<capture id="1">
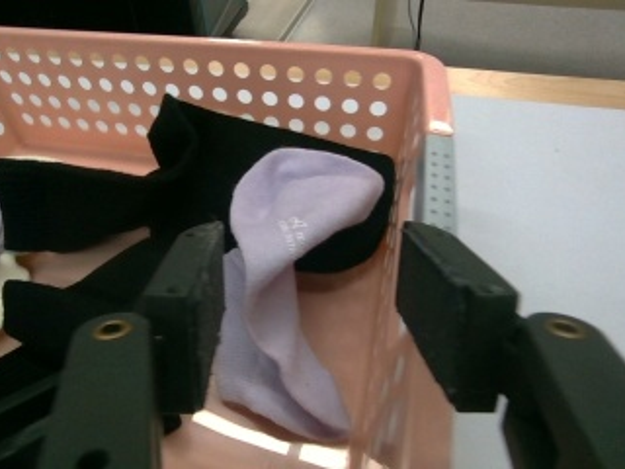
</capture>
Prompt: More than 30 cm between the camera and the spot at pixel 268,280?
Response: Nope

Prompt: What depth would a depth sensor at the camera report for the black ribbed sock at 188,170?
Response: About 20.8 cm.

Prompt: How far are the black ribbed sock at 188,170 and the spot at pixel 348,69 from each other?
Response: About 9.6 cm apart.

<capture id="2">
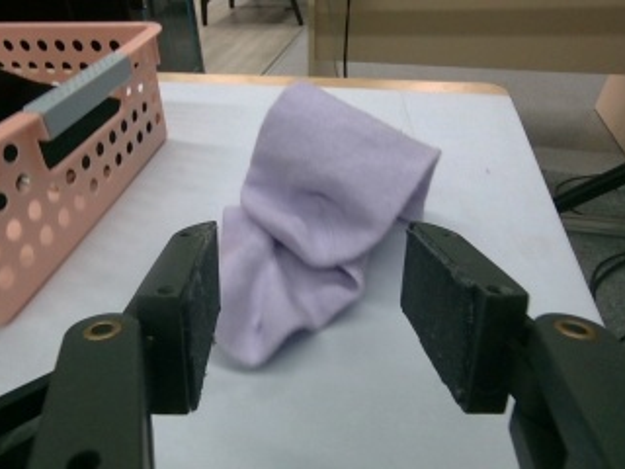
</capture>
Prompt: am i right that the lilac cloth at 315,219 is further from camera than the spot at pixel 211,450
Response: Yep

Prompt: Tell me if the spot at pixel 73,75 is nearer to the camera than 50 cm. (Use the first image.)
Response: Yep

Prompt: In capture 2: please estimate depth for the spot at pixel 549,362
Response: About 6.4 cm.

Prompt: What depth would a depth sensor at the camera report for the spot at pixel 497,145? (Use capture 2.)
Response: 31.0 cm.

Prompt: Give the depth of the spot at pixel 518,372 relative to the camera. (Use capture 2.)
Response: About 7.3 cm from the camera.

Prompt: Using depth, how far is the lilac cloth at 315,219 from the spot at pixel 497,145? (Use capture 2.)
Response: It comes to 17.5 cm.

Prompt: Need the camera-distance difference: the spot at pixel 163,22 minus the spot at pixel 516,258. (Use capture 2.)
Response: Just about 143.5 cm.

